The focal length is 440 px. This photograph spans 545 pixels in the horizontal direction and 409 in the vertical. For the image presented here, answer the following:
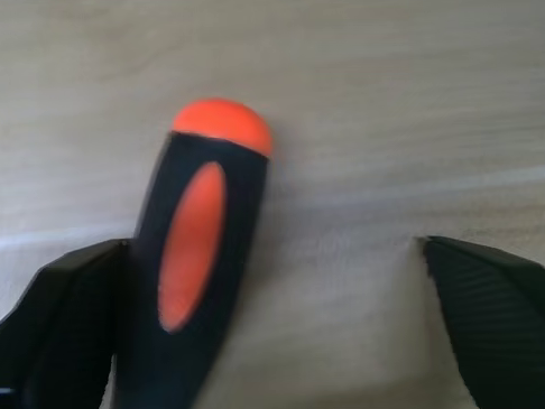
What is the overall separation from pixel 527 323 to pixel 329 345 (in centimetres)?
4.6

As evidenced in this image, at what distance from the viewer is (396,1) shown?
11.9cm

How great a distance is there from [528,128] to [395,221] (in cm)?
4.2

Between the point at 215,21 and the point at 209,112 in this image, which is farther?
the point at 215,21

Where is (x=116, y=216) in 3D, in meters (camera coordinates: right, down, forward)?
(-0.038, 0.003, 0.105)

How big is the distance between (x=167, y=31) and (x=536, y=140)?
0.323ft

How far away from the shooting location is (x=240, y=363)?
0.103 m

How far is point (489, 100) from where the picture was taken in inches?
4.57

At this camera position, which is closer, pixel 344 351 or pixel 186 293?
pixel 186 293

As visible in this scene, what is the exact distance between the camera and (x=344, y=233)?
0.358ft

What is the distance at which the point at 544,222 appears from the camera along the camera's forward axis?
0.371ft

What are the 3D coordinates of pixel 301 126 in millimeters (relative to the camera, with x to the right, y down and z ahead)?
(7, -20, 112)

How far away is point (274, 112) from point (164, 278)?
52 mm

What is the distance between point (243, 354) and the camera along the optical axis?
0.103 metres

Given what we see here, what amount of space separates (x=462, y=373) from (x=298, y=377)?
1.39 inches

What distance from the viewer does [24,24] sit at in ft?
0.369

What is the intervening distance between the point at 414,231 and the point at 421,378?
3.4 cm

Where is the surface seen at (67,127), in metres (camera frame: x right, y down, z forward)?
(-0.051, -0.019, 0.108)

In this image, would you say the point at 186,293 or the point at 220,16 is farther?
the point at 220,16

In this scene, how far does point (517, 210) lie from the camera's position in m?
0.113

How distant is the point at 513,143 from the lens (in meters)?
0.115
